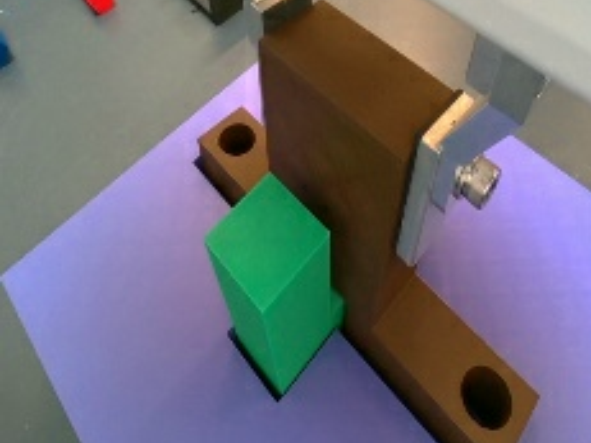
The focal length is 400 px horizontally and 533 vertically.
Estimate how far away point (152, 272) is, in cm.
19.0
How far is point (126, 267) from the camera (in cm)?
19.2
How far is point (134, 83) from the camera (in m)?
0.332
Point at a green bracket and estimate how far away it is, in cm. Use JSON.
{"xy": [267, 277], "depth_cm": 12.3}
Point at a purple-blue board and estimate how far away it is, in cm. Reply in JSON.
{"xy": [129, 367], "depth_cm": 17.0}
